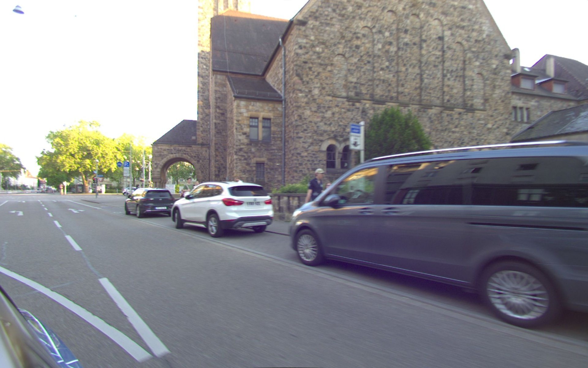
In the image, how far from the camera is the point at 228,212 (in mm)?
8338

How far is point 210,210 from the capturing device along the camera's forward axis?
893 centimetres

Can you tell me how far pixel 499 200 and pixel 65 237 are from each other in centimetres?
1079

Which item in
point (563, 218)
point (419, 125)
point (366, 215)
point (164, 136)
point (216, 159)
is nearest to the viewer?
point (563, 218)

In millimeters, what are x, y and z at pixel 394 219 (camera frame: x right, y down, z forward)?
(1453, 492, 4211)

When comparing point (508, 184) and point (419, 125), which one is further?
point (419, 125)

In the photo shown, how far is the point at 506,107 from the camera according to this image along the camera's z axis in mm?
21756

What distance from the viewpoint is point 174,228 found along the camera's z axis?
1076 centimetres

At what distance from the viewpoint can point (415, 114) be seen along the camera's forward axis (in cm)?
1976

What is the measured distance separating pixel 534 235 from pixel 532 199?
35 centimetres

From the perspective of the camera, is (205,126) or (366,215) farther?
(205,126)

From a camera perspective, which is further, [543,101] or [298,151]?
[543,101]

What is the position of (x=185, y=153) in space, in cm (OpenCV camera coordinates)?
(-1346, -366, 3956)

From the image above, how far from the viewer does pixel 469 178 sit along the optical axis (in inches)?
137

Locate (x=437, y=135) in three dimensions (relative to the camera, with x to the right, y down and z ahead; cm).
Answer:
(971, -302, 2011)

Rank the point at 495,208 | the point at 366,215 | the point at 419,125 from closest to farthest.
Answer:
1. the point at 495,208
2. the point at 366,215
3. the point at 419,125

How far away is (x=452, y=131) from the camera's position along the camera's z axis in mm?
20442

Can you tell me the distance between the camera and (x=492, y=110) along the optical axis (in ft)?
70.6

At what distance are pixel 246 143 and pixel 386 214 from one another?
1548 centimetres

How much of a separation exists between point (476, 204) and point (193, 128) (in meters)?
42.5

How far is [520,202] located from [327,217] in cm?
268

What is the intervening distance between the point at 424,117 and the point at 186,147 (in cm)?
2951

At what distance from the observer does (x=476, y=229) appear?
339 centimetres
